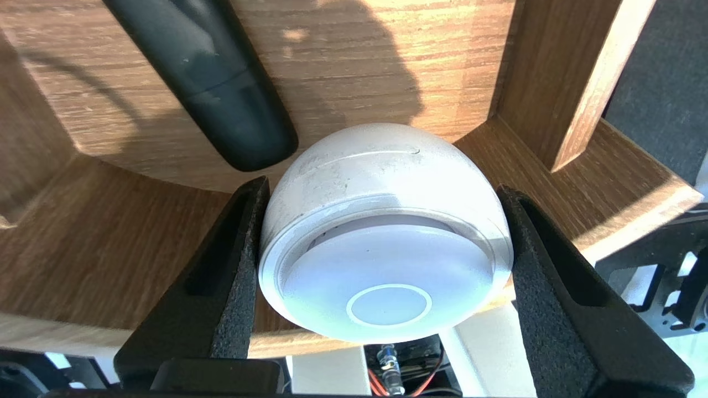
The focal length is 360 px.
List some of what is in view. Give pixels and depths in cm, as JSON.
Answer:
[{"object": "open wooden drawer", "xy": [110, 237], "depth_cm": 17.9}]

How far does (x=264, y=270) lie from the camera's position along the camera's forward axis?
0.337 ft

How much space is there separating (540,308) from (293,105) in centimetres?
16.1

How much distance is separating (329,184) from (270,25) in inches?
4.71

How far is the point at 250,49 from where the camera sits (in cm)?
17.1

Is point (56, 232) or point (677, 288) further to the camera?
point (677, 288)

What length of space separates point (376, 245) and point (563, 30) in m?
0.138

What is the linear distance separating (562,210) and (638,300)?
27.7 centimetres

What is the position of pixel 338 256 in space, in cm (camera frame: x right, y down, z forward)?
(-0.4, 1.4, 9.3)

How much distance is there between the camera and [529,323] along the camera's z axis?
0.303ft

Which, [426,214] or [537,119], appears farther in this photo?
[537,119]

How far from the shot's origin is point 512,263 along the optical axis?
104mm

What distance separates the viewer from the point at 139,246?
0.602ft

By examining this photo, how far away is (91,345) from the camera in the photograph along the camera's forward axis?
149 millimetres

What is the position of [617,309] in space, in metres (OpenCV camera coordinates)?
(0.055, 0.022, 0.074)

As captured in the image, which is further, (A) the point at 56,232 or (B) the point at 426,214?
(A) the point at 56,232

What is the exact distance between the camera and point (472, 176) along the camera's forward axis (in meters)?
0.100

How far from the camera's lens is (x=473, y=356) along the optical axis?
20.6cm
